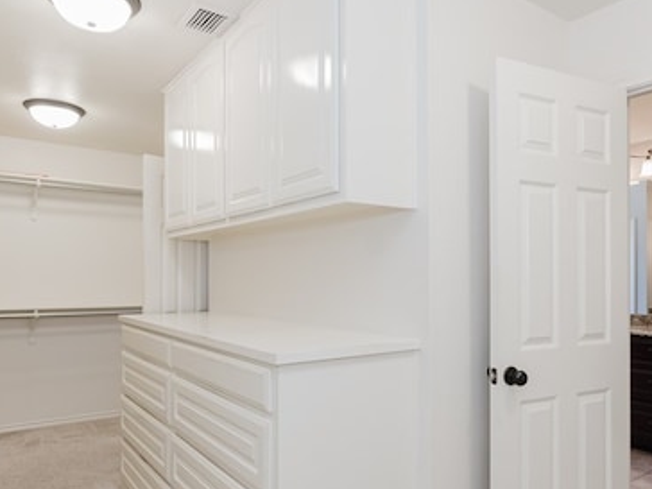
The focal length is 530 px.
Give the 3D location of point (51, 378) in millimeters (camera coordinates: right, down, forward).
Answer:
(-2390, 1176, 4522)

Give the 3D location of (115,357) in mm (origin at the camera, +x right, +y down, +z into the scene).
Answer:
(-1950, 1055, 4834)

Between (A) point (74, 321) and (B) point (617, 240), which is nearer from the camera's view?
(B) point (617, 240)

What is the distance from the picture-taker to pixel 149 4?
236 cm

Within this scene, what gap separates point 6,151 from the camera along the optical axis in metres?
4.46

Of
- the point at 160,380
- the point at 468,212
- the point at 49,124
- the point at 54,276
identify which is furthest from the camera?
the point at 54,276

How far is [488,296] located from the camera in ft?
6.67

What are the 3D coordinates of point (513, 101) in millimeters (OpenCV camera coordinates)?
(672, -509, 1920)

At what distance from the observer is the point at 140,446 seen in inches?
104

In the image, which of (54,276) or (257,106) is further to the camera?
(54,276)

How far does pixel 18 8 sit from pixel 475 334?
2.40m

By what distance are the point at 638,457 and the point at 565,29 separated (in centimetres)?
300

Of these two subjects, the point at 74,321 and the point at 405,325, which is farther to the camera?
the point at 74,321

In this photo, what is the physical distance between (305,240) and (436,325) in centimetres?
87

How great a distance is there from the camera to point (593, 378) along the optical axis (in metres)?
2.03

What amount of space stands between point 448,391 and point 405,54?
48.0 inches

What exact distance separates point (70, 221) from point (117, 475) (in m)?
2.35

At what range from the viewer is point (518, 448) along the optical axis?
6.04 ft

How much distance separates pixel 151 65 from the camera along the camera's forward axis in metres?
3.01

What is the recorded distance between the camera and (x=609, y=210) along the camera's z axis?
6.96 ft

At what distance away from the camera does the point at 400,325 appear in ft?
6.26

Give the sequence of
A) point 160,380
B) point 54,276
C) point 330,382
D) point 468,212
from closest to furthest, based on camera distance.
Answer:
point 330,382 → point 468,212 → point 160,380 → point 54,276

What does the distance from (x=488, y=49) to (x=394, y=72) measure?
48 centimetres
